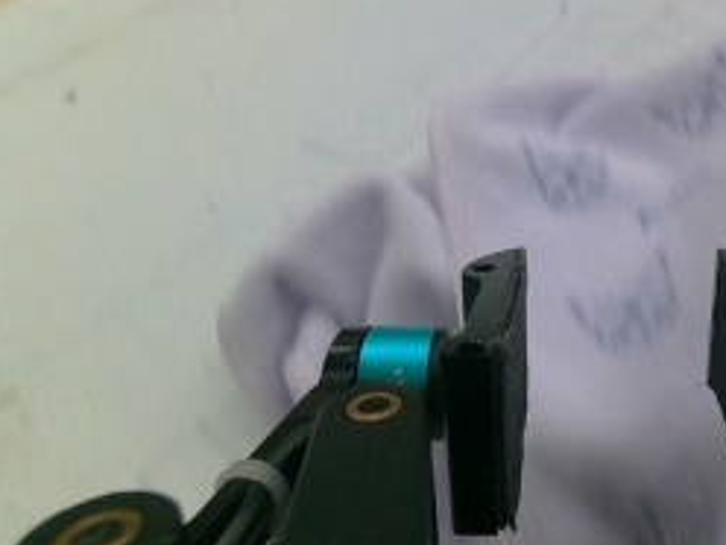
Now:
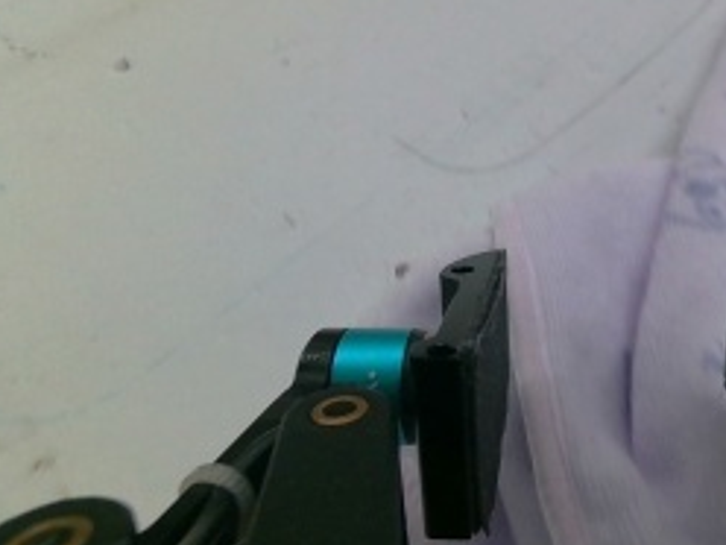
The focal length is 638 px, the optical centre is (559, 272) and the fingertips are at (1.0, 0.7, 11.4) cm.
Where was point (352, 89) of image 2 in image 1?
[266, 104]
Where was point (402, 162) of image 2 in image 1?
[307, 158]
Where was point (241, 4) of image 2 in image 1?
[172, 44]
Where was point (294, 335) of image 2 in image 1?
[217, 291]
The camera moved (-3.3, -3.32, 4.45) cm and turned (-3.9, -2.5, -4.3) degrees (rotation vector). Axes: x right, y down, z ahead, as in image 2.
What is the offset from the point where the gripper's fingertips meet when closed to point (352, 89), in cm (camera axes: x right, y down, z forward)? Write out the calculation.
Match in image 1: (266, 104)
Lens distortion: small
With the camera's turn undone = (266, 104) rotated by (3.9, 2.5, 4.3) degrees = (308, 40)
Disparity in y = 40 - 89 = -49 px
Pixels from centre = 40 - 272 = -232 px
Depth = (focal length * move down - pixels from centre * move ahead) / disparity = (638 * (-3.32) - (-232) * 4.45) / (-49) = (-2118.16 - (-1032.4)) / (-49) = -1085.76 / (-49) = 22.2 cm
Right of the camera = (x - centre x) * depth / focal length = (352 - 559) * 22.2 / 638 = -7.2 cm
Down from the camera = (y - centre y) * depth / focal length = (89 - 272) * 22.2 / 638 = -6.4 cm
From the fingertips = (right, down, depth) - fingertips = (-7.2, -6.4, 22.2) - (1.0, 0.7, 11.4) = (-8.2, -7.1, 10.8) cm
Between the fingers? no
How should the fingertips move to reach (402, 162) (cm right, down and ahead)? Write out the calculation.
Match in image 1: (307, 158)
Lens distortion: small
With the camera's turn undone = (307, 158) rotated by (3.9, 2.5, 4.3) degrees = (346, 97)
Disparity in y = 97 - 162 = -65 px
Pixels from centre = 97 - 272 = -175 px
Depth = (focal length * move down - pixels from centre * move ahead) / disparity = (638 * (-3.32) - (-175) * 4.45) / (-65) = (-2118.16 - (-778.75)) / (-65) = -1339.41 / (-65) = 20.6 cm
Right of the camera = (x - centre x) * depth / focal length = (402 - 559) * 20.6 / 638 = -5.1 cm
Down from the camera = (y - centre y) * depth / focal length = (162 - 272) * 20.6 / 638 = -3.6 cm
From the fingertips = (right, down, depth) - fingertips = (-5.1, -3.6, 20.6) - (1.0, 0.7, 11.4) = (-6.1, -4.3, 9.2) cm
Between the fingers? no
